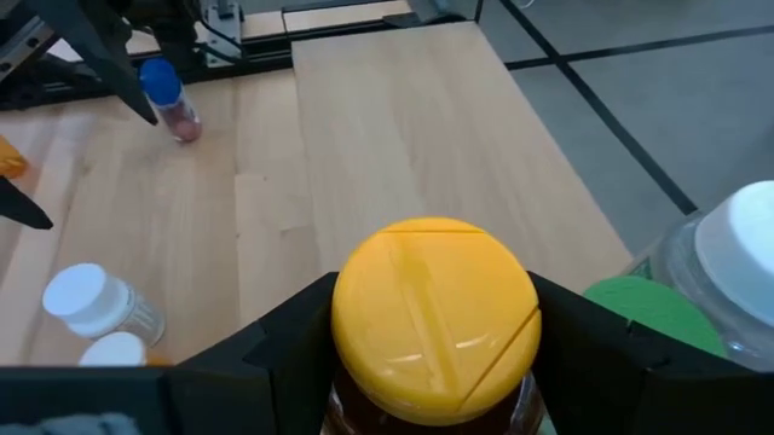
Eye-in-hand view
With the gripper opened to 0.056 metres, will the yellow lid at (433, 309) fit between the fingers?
Yes.
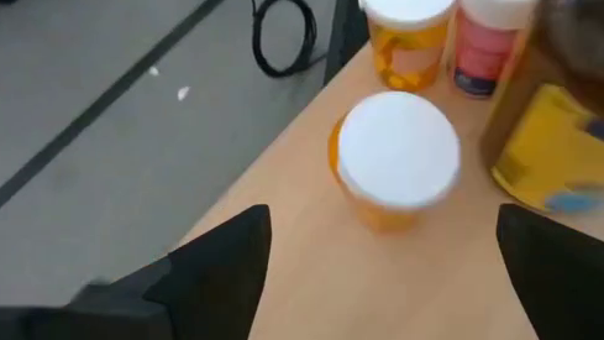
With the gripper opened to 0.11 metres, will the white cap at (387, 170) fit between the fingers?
Yes.
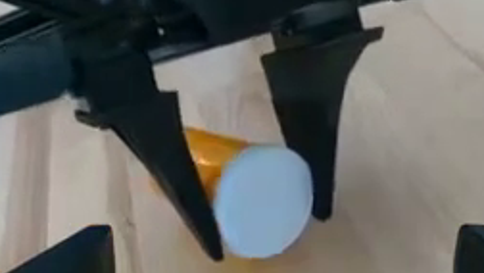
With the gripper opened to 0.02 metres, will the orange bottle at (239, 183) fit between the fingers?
No.
